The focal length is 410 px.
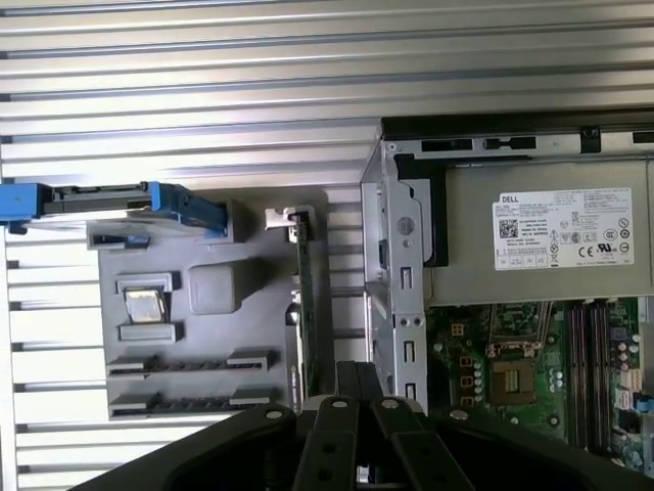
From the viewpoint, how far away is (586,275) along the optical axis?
22.2 cm

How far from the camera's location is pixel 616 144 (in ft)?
0.692

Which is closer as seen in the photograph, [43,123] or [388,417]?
[388,417]

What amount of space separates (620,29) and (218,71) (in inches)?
14.55

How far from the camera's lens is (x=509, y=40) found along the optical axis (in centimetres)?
36.7

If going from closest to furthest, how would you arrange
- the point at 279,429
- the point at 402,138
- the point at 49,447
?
the point at 279,429, the point at 402,138, the point at 49,447

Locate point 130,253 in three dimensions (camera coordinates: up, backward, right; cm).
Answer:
(-0.3, -37.2, -18.3)

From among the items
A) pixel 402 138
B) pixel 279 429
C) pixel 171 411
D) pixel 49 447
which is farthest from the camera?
pixel 49 447

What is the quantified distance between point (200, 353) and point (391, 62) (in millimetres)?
322

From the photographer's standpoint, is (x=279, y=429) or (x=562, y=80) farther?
(x=562, y=80)

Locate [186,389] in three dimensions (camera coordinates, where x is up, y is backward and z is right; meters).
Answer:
(-0.130, -0.375, -0.132)

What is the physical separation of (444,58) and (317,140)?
139mm

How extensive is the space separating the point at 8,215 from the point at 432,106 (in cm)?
33.3

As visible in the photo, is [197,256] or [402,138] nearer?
[402,138]

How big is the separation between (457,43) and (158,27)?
0.918ft

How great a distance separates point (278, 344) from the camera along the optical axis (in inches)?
14.66

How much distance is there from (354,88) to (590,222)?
237mm

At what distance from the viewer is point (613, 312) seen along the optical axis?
0.363 meters

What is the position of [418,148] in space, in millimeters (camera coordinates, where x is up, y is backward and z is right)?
(53, -211, 48)

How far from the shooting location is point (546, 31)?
1.197ft

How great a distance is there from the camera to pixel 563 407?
0.365 meters

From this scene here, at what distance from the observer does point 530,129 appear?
0.210 meters

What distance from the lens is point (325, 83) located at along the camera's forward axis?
1.230 ft
